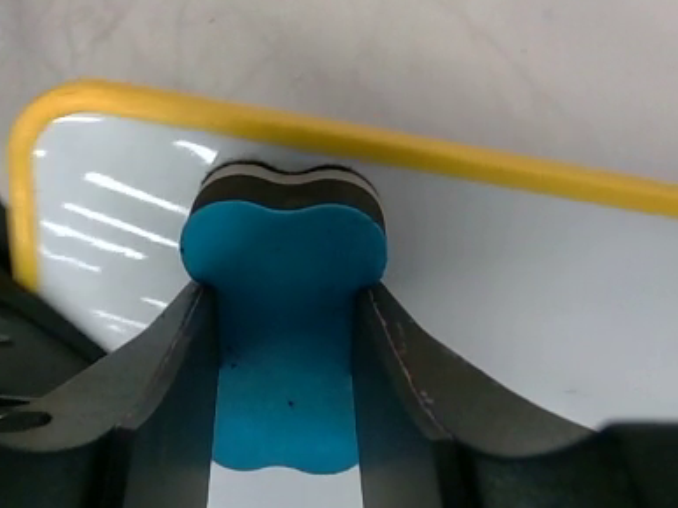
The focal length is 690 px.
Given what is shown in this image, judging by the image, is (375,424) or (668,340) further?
(668,340)

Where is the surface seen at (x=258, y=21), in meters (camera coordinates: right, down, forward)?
(-0.036, -0.103, 0.297)

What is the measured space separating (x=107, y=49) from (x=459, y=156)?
20.8 centimetres

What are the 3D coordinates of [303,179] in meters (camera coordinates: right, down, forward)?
(-0.007, -0.015, 0.139)

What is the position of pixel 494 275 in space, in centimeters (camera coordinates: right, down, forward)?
(3.6, 0.5, 16.1)

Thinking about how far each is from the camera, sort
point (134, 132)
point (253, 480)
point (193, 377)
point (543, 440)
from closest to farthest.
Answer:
point (543, 440)
point (193, 377)
point (134, 132)
point (253, 480)

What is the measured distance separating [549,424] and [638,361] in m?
0.11

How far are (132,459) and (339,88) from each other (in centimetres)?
24.9

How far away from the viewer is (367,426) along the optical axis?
128 mm

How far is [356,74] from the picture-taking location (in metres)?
0.30

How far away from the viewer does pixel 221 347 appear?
5.65 inches

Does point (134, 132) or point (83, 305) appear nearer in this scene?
point (134, 132)

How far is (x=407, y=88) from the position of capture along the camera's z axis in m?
0.30

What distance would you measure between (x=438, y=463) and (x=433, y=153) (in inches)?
3.41

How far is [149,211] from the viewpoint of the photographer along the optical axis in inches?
6.10

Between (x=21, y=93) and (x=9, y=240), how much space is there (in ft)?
0.51

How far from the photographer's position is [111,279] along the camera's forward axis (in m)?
0.17

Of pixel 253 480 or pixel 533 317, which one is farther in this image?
pixel 253 480

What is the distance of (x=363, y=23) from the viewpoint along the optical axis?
300 mm

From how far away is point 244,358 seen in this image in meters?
0.14

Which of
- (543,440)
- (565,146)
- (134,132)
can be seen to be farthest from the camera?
(565,146)

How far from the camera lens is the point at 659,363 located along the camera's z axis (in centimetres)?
17.1
